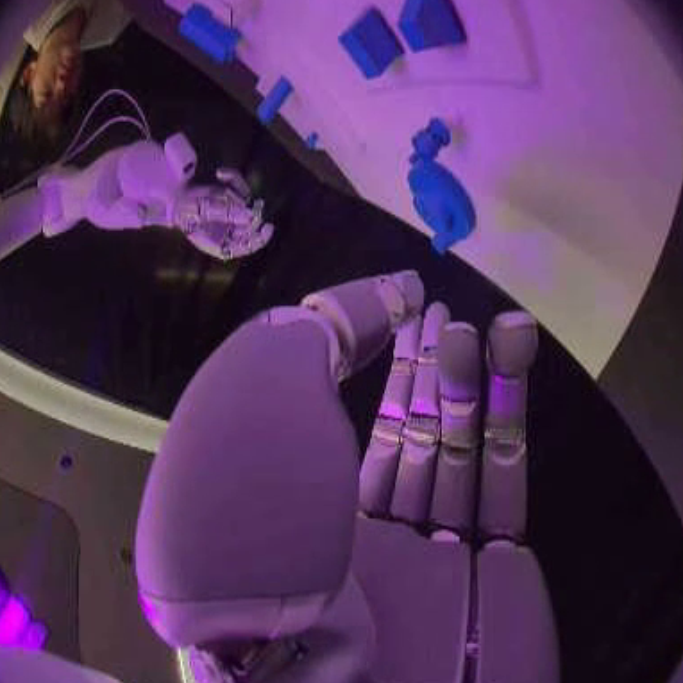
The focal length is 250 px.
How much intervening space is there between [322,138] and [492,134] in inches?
9.08

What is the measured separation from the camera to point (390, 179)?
0.736ft

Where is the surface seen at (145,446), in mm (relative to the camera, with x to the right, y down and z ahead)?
(-1262, 504, 1182)

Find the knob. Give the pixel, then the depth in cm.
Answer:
[438, 193], 14.3 cm

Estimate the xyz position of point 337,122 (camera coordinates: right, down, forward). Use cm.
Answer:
(-0.4, -16.7, 19.8)

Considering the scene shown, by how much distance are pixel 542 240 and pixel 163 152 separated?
1.433 ft

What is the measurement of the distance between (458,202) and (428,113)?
0.168 feet

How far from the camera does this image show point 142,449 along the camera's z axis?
3.777 ft

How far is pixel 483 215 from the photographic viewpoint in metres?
0.139

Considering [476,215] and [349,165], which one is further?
[349,165]

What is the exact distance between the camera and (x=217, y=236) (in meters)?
0.326

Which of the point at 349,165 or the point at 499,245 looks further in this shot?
the point at 349,165

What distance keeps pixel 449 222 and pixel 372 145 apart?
95mm

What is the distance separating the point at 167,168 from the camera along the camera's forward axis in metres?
0.270

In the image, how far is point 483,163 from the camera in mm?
103

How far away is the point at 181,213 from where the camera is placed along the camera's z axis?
28.9cm

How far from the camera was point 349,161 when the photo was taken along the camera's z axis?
10.84 inches
